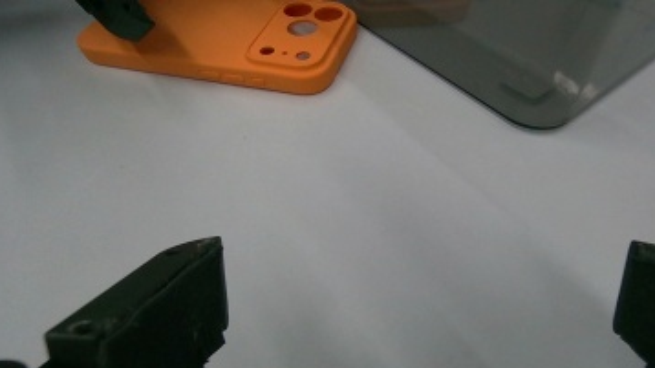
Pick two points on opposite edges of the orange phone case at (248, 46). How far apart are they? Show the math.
Real span ≈ 15.3 cm
Opposite edges: (79, 46), (350, 46)
Span in pixels = 350 - 79 = 271 px
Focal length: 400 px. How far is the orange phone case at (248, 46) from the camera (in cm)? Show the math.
Depth = focal length · real span / span in pixels = 400 · 15.3 / 271 = 22.6 cm
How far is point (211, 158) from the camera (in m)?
0.19
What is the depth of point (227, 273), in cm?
15.2
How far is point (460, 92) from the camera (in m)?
0.21
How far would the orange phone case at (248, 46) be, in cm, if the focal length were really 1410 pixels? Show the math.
Depth = focal length · real span / span in pixels = 1410 · 15.3 / 271 = 79.6 cm
